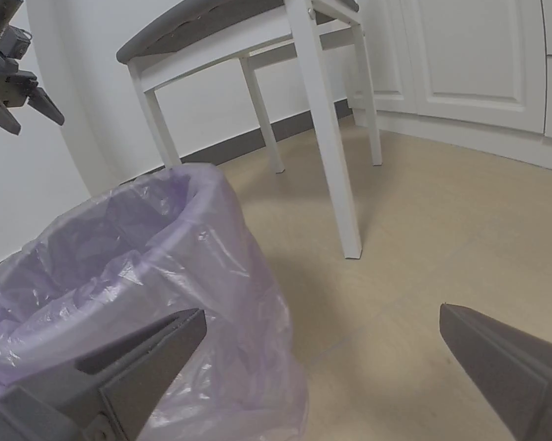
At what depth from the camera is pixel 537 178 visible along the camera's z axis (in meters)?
0.375

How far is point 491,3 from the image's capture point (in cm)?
30.2

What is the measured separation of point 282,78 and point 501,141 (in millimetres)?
941

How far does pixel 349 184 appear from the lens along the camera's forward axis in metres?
0.354

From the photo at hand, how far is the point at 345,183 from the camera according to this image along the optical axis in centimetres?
34.4

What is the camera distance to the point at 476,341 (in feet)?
0.202

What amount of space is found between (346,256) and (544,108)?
0.536m

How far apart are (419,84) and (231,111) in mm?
787

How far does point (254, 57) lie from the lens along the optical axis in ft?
2.083

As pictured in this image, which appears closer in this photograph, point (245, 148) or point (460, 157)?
point (460, 157)

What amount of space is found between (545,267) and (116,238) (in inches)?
22.19

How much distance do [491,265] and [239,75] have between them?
1.127 m

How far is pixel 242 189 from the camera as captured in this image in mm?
820

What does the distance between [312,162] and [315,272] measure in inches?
19.84

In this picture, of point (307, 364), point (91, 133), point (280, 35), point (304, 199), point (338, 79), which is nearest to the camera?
point (280, 35)

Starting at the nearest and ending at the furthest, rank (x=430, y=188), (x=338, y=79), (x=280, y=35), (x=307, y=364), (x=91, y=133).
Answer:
(x=280, y=35) < (x=307, y=364) < (x=430, y=188) < (x=91, y=133) < (x=338, y=79)

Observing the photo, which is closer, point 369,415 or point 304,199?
point 369,415

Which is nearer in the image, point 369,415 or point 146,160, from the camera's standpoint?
point 369,415

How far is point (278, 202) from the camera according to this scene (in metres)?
0.674

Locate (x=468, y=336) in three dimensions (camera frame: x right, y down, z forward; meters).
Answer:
(0.060, 0.040, 0.066)

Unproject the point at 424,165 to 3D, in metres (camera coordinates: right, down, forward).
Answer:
(0.389, -0.139, 0.587)

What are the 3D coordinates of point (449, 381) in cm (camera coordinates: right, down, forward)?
(17.2, 17.7, 21.0)

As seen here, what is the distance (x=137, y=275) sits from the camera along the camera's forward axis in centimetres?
11.8
